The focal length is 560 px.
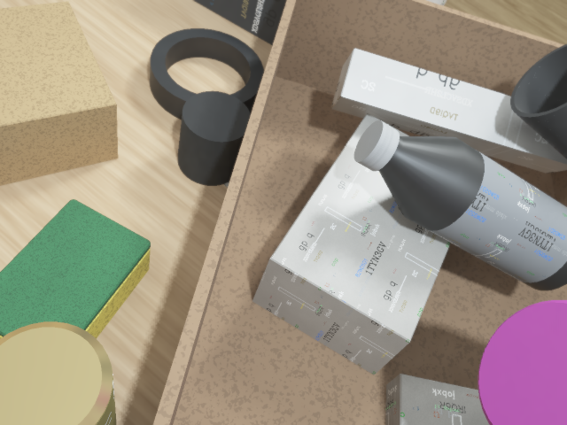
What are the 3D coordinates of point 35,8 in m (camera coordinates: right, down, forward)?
(-0.193, -0.159, 0.433)

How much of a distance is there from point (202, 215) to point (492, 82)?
0.285 meters

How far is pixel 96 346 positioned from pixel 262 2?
407 mm

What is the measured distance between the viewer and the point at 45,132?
15.24 inches

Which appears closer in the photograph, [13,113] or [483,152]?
[13,113]

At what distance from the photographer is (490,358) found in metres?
0.265

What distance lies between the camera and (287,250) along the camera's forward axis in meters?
0.354

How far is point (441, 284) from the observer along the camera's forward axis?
444 mm

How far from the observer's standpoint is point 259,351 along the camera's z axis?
379 millimetres

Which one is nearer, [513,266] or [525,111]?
[513,266]

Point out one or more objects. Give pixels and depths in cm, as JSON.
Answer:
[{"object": "box", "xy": [353, 266], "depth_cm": 35.8}]

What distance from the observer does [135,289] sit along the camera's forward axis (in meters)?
0.387

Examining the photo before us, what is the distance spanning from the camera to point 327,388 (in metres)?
0.375

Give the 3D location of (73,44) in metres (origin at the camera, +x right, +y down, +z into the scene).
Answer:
(-0.158, -0.127, 0.420)

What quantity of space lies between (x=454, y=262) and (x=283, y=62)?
0.785 ft

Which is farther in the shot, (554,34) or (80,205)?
(554,34)

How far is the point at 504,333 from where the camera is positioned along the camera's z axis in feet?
0.871

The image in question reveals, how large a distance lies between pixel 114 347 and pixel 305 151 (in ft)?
0.759
